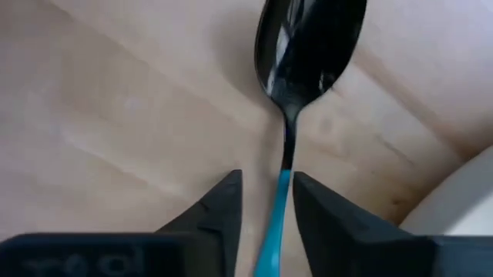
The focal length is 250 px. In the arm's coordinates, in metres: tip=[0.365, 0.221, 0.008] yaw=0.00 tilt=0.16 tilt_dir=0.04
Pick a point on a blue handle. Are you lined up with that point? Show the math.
Blue handle: pixel (279, 215)
Spot straight below the gripper: (269, 180)
Gap right in the picture ≈ 0.005 m
Gap up in the picture ≈ -0.018 m
Picture right, in the arm's axes = (cos(yaw), sin(yaw)) = (cos(0.00), sin(0.00)) = (1.000, 0.000)
Picture up, in the arm's axes = (-sin(yaw), cos(yaw)) = (0.000, 1.000)
Move = gap right × picture right + gap up × picture up = 0.005 × (1.000, 0.000) + (-0.018) × (0.000, 1.000) = (0.005, -0.018) m
New position = tip + move = (0.365, 0.221) + (0.005, -0.018) = (0.370, 0.203) m
Distance to move = √(0.005² + (-0.018)²) = 0.019 m
Lined up (within 0.02 m)? 0.019 < 0.02, so yes
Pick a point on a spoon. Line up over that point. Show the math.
Spoon: pixel (306, 53)
Spot straight below the gripper: (269, 180)
Gap right in the picture ≈ 0.009 m
Gap up in the picture ≈ 0.054 m
Picture right, in the arm's axes = (cos(yaw), sin(yaw)) = (cos(0.00), sin(0.00)) = (1.000, 0.000)
Picture up, in the arm's axes = (-sin(yaw), cos(yaw)) = (0.000, 1.000)
Move = gap right × picture right + gap up × picture up = 0.009 × (1.000, 0.000) + 0.054 × (0.000, 1.000) = (0.009, 0.054) m
New position = tip + move = (0.365, 0.221) + (0.009, 0.054) = (0.374, 0.275) m
Distance to move = √(0.009² + 0.054²) = 0.055 m
Already lined up (within 0.02 m)? 0.055 ≥ 0.02, so no
